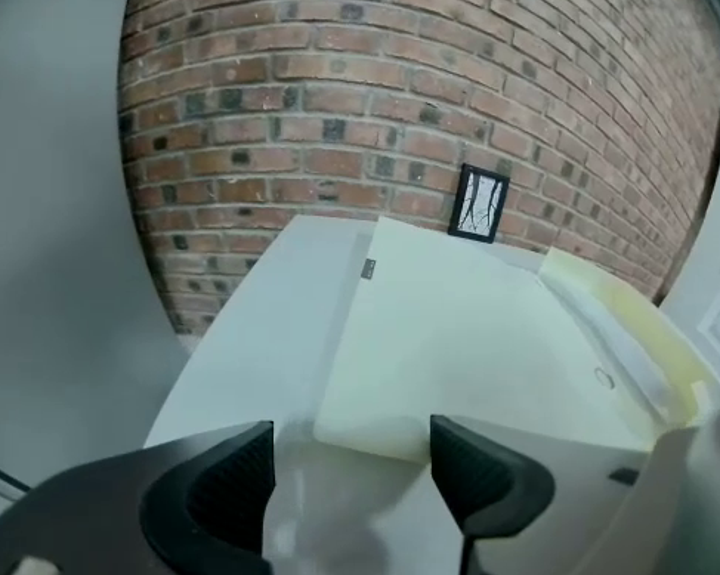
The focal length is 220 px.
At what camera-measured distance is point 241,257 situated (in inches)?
19.48

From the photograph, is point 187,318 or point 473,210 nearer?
point 473,210

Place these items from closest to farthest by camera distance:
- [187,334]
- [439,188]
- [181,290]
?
[439,188] < [181,290] < [187,334]

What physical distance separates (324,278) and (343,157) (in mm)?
290

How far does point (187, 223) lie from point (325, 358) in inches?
20.28

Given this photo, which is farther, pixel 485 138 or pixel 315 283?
pixel 485 138

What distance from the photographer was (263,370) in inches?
5.28

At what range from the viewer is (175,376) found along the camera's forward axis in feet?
1.58

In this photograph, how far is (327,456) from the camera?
3.75 inches

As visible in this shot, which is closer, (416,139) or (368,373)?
(368,373)

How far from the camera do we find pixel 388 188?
441mm

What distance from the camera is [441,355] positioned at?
131 millimetres

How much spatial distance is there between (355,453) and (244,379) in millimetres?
83

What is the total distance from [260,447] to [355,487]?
0.06 m

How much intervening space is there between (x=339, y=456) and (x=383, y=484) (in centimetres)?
2.8

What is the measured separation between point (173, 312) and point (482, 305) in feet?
2.54

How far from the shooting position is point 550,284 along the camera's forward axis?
0.31 meters

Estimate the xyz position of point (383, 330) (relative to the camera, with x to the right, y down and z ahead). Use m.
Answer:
(0.015, 0.027, 0.141)

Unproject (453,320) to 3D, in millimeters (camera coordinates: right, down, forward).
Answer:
(67, 22, 152)

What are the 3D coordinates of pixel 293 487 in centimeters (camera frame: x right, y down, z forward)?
(-3.2, 9.5, 8.0)

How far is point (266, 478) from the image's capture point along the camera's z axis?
6.5 centimetres

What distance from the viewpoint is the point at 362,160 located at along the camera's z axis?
1.344ft

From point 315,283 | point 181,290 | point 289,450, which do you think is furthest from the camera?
point 181,290
